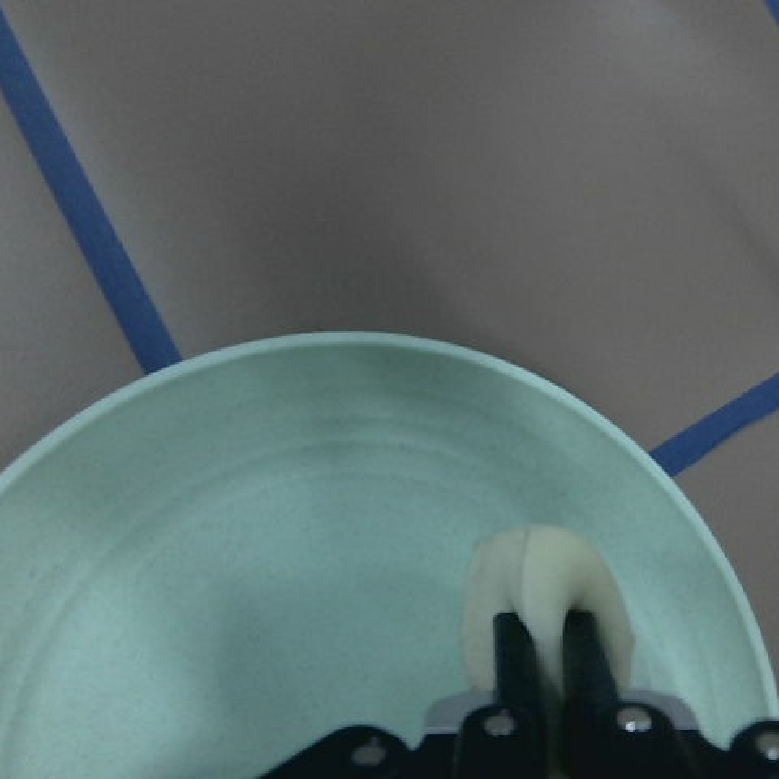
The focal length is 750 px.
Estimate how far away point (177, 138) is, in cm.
21.7
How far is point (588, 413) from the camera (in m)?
0.196
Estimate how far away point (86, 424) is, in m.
0.165
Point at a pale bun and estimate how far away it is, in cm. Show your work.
Position in the image: (533, 568)
Opposite edges: (464, 609), (626, 607)
Size in the image = sqrt((626 - 464)**2 + (609 - 607)**2) = 162 px
Physical size ~ 3.7 cm
Distance from the camera = focal length * physical size / size in the image = 750 * 3.7 / 162 = 17.1 cm
